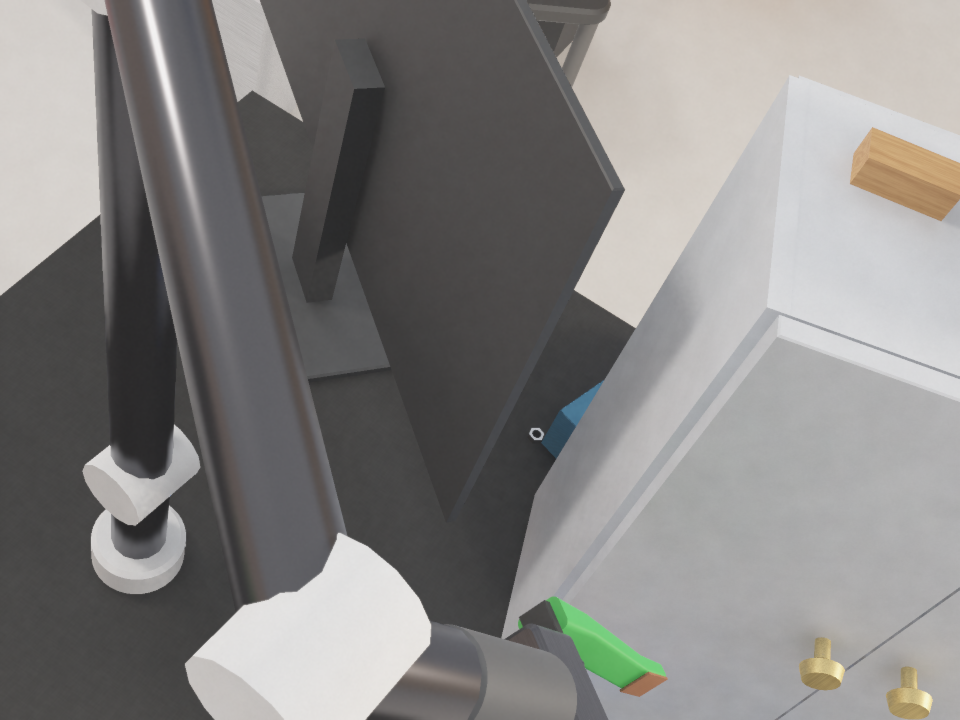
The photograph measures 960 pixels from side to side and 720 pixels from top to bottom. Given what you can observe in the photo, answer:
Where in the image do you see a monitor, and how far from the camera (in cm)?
(435,208), 84.2 cm

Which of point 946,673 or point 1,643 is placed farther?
point 1,643

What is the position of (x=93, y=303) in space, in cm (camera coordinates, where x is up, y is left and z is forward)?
(5.1, 34.8, 105.2)

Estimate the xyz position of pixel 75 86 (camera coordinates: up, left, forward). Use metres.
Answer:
(0.481, 0.711, 2.052)

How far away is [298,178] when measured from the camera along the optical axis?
1201 millimetres

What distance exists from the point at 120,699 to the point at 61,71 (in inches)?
59.02

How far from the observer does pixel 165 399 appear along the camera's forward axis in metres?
0.729

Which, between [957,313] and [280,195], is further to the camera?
[280,195]

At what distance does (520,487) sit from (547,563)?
0.602 ft

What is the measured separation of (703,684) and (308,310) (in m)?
0.499

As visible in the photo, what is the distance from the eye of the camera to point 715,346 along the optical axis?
2.021ft

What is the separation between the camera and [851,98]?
66.3 centimetres

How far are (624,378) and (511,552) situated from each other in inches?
9.96

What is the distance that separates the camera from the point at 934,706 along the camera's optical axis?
0.781m

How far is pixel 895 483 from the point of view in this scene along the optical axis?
606 millimetres

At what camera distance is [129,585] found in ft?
2.929

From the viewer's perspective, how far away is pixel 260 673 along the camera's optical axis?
1.128ft

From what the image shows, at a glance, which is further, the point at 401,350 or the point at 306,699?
the point at 401,350
